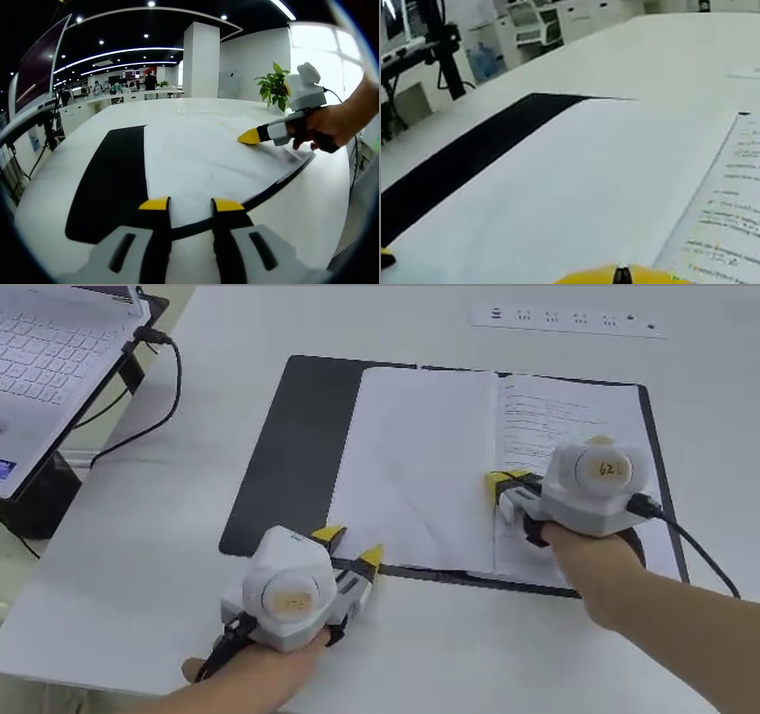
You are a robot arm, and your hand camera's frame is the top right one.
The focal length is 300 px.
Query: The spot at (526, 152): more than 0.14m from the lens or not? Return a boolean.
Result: True
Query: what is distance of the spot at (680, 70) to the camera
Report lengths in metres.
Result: 0.375m
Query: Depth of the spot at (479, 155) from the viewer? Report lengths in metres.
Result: 0.298m
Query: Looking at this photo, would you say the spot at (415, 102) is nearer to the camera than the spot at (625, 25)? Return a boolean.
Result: False
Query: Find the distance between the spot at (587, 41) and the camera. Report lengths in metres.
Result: 0.717m
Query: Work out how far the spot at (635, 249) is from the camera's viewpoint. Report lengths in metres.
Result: 0.138m
